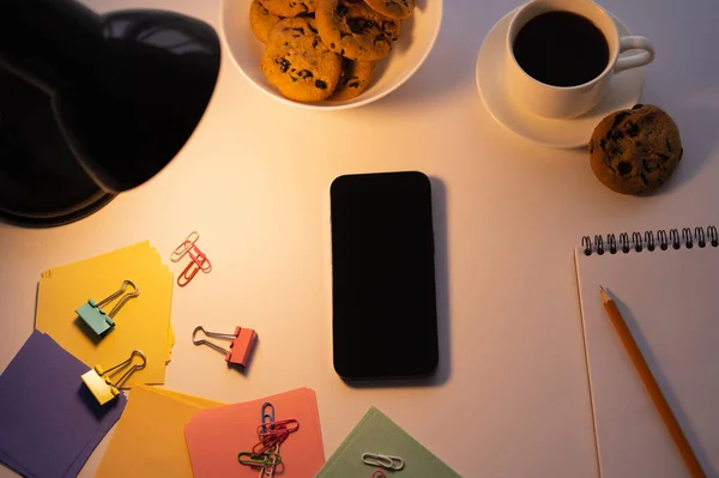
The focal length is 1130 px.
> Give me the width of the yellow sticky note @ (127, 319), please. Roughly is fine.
0.09 m
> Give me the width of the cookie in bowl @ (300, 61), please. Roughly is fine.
0.06 m
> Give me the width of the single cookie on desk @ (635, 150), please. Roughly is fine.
0.07 m
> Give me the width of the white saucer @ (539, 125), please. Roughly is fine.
0.11 m
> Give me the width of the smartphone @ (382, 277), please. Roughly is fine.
0.07 m
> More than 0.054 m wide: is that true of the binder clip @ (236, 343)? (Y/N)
N
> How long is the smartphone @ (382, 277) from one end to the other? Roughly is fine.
0.14 m
